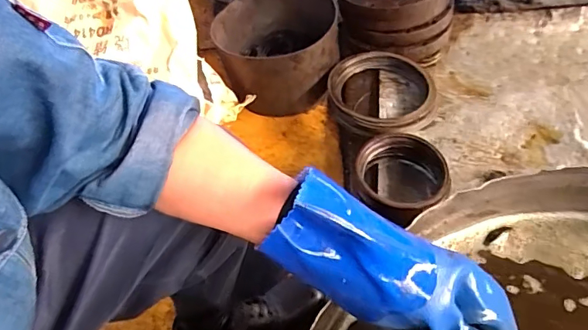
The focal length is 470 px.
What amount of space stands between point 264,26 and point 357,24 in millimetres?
228

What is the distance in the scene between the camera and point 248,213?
1.168 ft

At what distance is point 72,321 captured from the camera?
0.431 m

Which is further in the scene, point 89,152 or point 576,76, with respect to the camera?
point 576,76

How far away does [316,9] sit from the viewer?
1.013 meters

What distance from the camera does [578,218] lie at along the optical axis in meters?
0.498

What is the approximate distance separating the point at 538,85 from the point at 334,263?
2.640 ft

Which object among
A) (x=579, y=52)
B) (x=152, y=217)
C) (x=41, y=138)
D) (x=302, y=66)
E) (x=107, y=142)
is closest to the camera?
(x=41, y=138)

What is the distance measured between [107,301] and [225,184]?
0.182m

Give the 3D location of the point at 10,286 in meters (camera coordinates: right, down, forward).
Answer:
(-0.185, 0.079, 0.308)

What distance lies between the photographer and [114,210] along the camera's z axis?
38.8 cm

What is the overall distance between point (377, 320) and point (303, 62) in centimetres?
61.1

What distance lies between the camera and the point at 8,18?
25.3 cm

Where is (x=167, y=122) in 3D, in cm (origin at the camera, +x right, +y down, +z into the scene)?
(-9.4, -3.2, 34.8)

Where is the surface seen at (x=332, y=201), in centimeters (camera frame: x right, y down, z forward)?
(2.6, 2.5, 32.8)

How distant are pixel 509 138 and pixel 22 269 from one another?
83.1cm

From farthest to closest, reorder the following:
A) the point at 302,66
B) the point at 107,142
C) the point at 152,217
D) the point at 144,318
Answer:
the point at 302,66 → the point at 144,318 → the point at 152,217 → the point at 107,142

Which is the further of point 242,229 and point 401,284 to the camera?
point 242,229

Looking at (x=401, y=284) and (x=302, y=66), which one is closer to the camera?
(x=401, y=284)

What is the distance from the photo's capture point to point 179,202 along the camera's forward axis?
37.1cm

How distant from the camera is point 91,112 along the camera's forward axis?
312 millimetres

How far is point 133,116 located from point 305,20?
30.22 inches

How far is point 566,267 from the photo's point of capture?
0.474 meters
